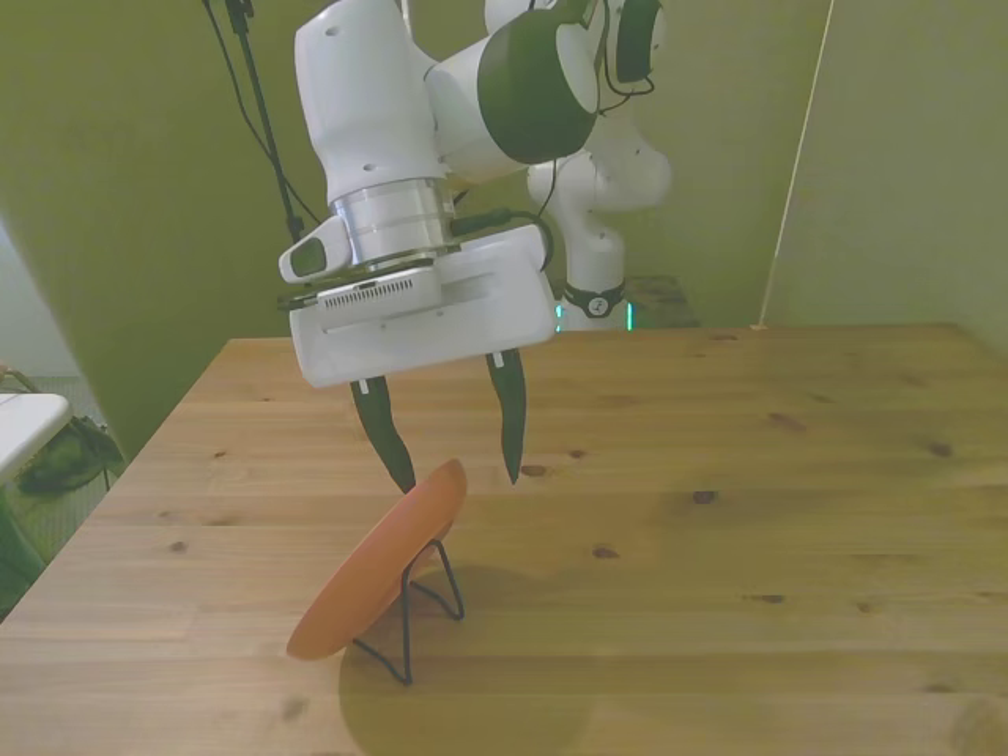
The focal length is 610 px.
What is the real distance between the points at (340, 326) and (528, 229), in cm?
15.5
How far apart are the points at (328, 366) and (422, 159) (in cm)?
16.5
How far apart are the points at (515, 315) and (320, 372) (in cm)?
16.0
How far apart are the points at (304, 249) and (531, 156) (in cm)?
17.5
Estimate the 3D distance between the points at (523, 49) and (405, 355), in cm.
21.9
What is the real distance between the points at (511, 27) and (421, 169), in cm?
11.2
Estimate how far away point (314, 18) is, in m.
0.390
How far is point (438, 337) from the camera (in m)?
0.433
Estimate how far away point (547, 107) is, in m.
0.409
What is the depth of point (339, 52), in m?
0.386
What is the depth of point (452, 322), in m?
0.428
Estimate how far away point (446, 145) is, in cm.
45.5
